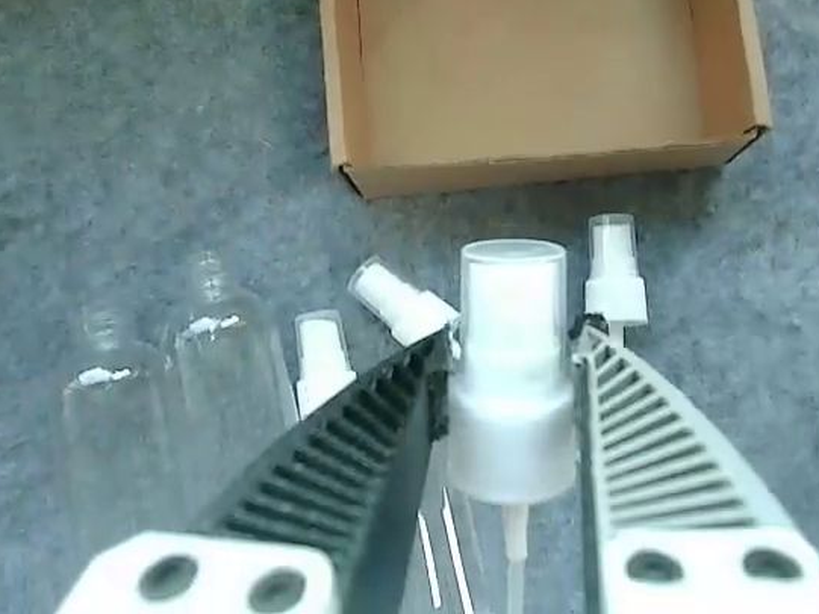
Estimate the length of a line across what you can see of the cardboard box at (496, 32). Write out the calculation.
Real size ≈ 15.3 cm
Edges: (323, 45), (754, 14)
Apparent size = √((754 − 323)² + (45 − 14)²) = 432 px
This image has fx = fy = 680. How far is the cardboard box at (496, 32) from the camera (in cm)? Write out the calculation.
Depth = focal length × real size ÷ apparent size = 680 × 15.3 ÷ 432 = 24.1 cm
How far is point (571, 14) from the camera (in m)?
0.290
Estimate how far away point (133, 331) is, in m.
0.272
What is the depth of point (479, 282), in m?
0.121
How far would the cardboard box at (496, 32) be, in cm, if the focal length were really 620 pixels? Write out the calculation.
Depth = focal length × real size ÷ apparent size = 620 × 15.3 ÷ 432 = 22.0 cm
